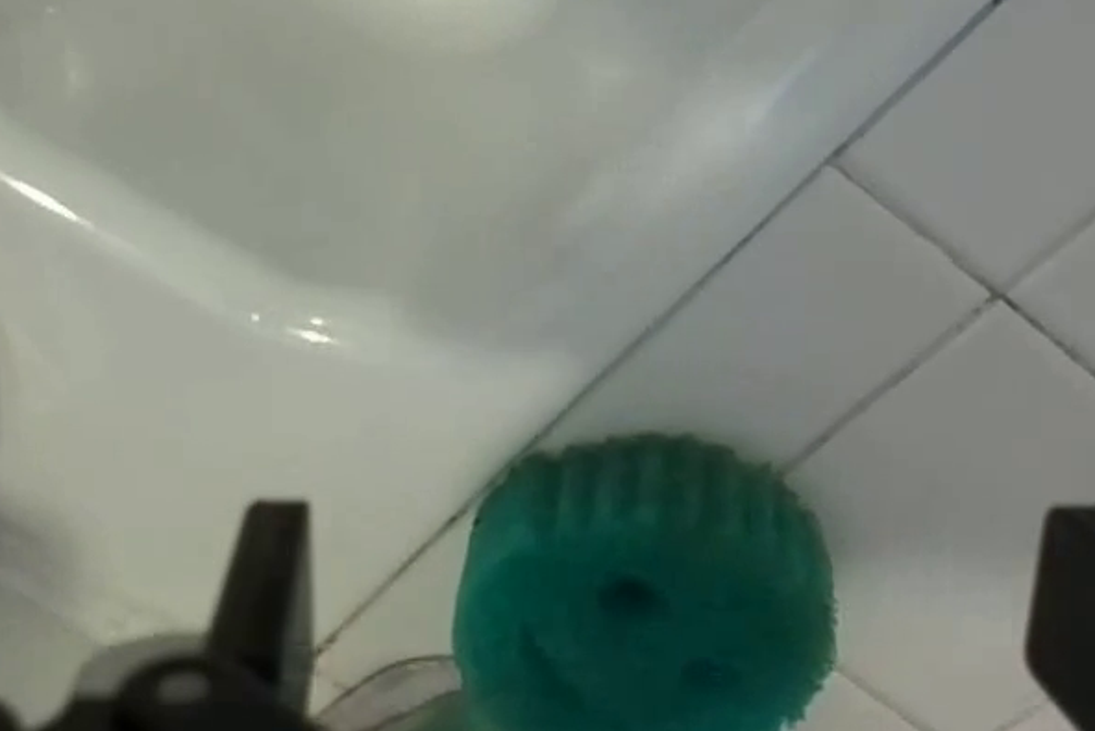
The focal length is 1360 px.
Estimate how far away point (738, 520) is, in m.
0.329
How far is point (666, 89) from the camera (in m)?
0.336
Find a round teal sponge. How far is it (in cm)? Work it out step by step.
Position in the image: (646, 582)
Edge pixels: (455, 611), (833, 611)
Size in pixels = 833 - 455 = 378 px
Real size ≈ 9.4 cm
Depth = focal length × real size / size in pixels = 1360 × 9.4 / 378 = 33.8 cm
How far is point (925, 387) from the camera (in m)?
0.338
